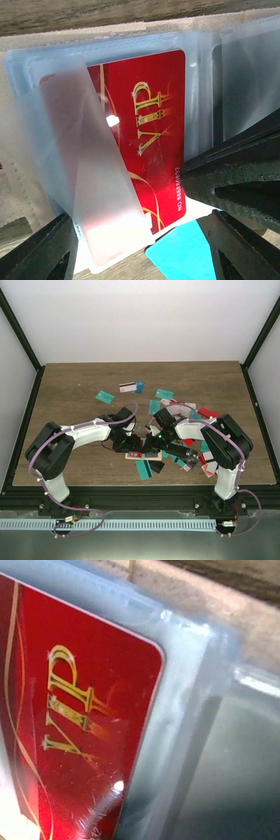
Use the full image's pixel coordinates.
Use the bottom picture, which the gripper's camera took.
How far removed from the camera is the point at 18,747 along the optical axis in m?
0.10

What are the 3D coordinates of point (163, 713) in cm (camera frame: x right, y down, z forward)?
(0.4, 0.2, 6.5)

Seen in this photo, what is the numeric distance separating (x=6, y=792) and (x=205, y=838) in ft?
0.23

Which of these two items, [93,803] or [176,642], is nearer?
[176,642]

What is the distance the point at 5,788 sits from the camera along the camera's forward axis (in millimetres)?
111

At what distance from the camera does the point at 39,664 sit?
0.263ft

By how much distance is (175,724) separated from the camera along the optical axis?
65 mm

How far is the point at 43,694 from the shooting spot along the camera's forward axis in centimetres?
8.3

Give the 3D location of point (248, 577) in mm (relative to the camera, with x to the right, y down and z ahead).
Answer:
(15, -18, 56)

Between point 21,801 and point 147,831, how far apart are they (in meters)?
0.05

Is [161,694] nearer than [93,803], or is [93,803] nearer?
[161,694]

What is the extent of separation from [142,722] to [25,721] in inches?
1.50

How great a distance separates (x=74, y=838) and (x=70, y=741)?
3.2cm

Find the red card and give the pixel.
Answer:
[68,714]

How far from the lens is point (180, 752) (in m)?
0.07

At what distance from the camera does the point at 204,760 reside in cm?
6.4

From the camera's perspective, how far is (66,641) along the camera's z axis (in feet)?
0.24

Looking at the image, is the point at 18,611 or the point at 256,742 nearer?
the point at 256,742
